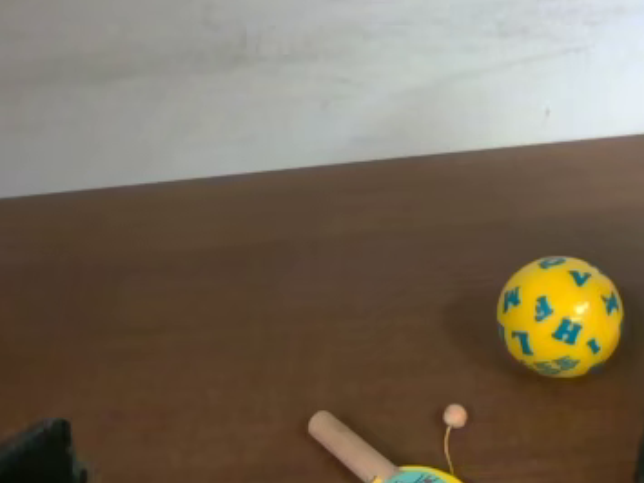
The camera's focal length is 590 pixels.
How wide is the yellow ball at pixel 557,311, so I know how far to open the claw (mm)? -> 67 millimeters.
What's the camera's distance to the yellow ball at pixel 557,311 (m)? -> 0.314 meters.
